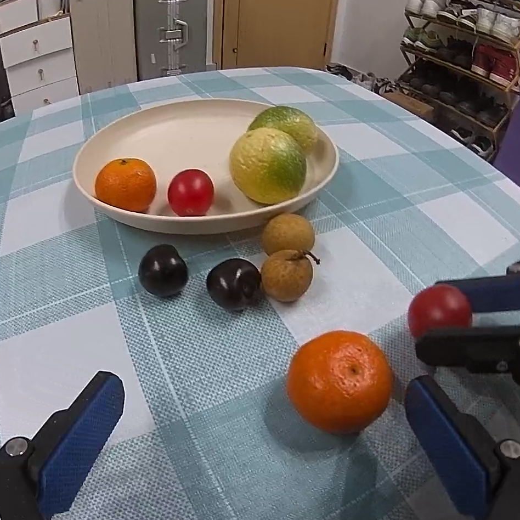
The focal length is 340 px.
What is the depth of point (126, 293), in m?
0.192
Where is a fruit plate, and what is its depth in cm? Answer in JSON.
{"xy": [176, 137], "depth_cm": 31.8}
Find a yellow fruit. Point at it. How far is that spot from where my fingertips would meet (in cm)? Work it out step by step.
Where the fingertips would meet: at (263, 366), depth ≈ 13.1 cm
Yellow fruit: at (286, 231), depth ≈ 19.7 cm
Forward = object depth - fingertip depth = 19.7 - 13.1 = 6.6 cm
Right of the fingertips ≈ 1.4 cm
Down from the fingertips ≈ -6.2 cm
Straight-line distance = √(forward² + right² + down²) = √(6.6² + 1.4² + (-6.2)²) = 9.2 cm
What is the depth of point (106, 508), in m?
0.110
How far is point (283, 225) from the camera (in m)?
0.199
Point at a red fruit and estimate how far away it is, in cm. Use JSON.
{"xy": [441, 306], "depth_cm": 16.2}
